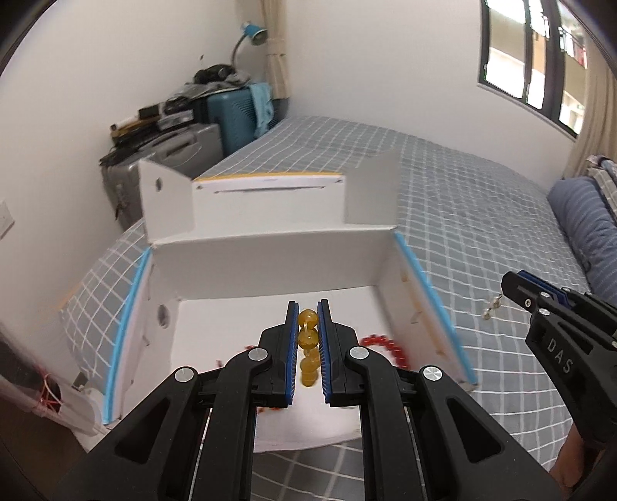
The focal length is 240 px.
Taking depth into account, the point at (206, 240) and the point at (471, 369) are 32.4 centimeters apart.
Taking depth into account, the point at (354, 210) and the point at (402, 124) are 83.6 centimeters apart.
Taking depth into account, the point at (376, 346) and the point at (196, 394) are 28.7 centimeters apart.
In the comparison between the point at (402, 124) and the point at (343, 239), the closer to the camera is the point at (343, 239).
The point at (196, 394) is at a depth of 5.9 centimeters.
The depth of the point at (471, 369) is 16.5 centimeters.
